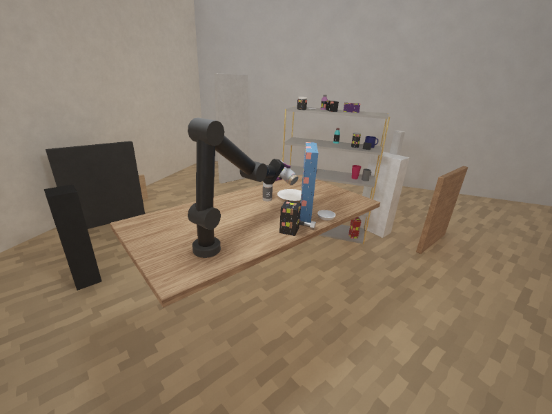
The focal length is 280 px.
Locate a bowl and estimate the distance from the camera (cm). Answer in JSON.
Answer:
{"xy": [326, 214], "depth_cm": 132.7}

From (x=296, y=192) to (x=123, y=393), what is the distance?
130.2 centimetres

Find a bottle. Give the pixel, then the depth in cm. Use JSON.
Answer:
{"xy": [267, 192], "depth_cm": 144.0}

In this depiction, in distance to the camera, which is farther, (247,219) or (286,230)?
(247,219)

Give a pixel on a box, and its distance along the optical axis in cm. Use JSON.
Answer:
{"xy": [308, 181], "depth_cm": 116.9}

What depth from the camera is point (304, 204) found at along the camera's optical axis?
1.22 meters

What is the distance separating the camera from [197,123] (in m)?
0.84

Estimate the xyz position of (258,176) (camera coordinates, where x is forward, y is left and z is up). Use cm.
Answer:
(110.6, 7.0, 11.9)

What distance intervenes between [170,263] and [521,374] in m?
1.91

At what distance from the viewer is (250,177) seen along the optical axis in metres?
1.11

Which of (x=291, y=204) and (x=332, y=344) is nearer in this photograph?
(x=291, y=204)

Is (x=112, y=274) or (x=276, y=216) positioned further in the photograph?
(x=112, y=274)

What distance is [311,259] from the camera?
2.38m

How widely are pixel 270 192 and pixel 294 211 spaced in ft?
1.21

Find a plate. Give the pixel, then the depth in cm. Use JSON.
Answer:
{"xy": [290, 194], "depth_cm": 154.5}

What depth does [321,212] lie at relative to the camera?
52.16 inches

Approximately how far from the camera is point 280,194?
1518 millimetres

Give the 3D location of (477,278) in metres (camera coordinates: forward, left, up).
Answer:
(2.239, -1.617, -0.574)

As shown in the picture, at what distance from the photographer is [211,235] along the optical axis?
0.98 metres

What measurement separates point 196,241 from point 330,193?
0.86 meters

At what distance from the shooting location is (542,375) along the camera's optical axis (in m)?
1.50
